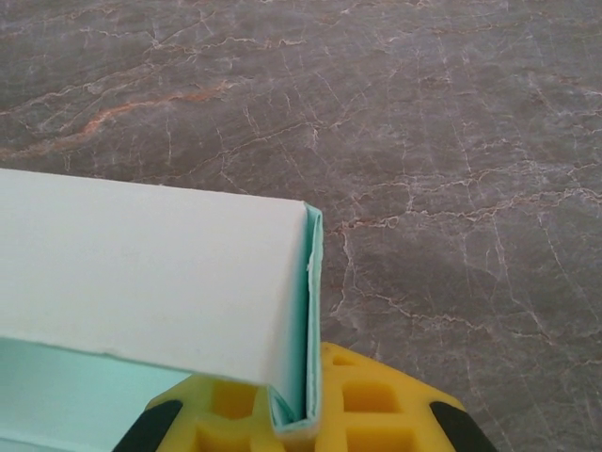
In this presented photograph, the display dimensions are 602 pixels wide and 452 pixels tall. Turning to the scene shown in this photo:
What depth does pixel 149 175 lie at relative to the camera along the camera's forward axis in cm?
19.5

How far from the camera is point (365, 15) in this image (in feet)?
0.768

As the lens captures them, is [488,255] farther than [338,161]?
No

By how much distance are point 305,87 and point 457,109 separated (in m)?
0.086

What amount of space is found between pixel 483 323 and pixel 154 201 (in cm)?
14.1

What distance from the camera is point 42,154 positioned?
20.4 centimetres

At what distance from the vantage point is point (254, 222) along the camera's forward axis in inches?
2.84

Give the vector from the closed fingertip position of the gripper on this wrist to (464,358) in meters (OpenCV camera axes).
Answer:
(0.065, 0.020, 0.057)

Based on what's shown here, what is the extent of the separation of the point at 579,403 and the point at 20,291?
0.603 feet

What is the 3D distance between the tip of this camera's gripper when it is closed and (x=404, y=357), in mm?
74

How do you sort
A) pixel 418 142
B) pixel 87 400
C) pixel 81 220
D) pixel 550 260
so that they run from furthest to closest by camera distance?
pixel 418 142 > pixel 550 260 > pixel 87 400 > pixel 81 220

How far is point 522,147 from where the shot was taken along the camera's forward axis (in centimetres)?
18.9

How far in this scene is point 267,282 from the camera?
0.063m

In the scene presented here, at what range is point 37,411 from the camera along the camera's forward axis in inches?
5.58

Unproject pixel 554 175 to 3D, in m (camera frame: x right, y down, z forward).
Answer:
(0.124, -0.023, 0.181)

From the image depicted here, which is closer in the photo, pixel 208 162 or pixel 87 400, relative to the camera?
pixel 87 400

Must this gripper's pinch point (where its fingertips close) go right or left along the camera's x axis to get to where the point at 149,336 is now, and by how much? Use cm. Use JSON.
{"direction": "left", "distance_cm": 2.5}

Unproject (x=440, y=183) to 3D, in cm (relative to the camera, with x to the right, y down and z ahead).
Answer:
(6.8, -2.0, 18.3)

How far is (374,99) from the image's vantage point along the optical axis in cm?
20.6

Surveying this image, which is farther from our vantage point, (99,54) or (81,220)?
(99,54)

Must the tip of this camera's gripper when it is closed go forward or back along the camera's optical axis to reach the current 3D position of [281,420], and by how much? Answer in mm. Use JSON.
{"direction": "back", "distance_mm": 35}

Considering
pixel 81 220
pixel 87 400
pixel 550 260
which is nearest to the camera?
pixel 81 220

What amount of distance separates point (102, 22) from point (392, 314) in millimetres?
262

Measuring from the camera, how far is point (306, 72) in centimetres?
21.7

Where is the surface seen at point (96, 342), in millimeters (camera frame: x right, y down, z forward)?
(-32, 19, 57)

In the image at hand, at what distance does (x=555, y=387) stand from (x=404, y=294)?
0.067 metres
